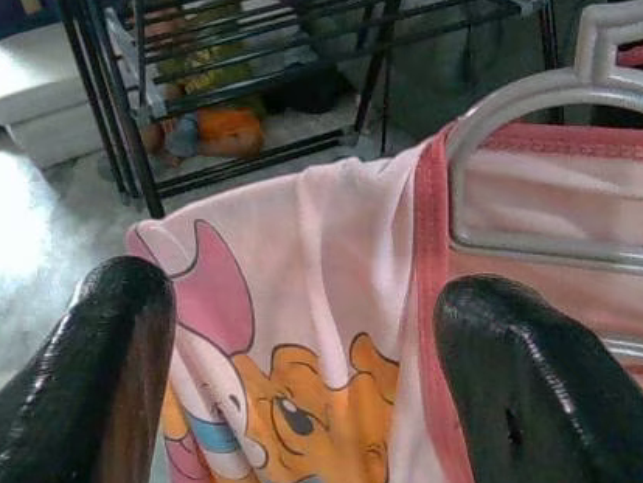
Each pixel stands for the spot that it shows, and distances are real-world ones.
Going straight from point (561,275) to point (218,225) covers 13.2 cm.
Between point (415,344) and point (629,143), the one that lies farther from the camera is point (415,344).
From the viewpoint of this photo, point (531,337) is 7.8 cm away.
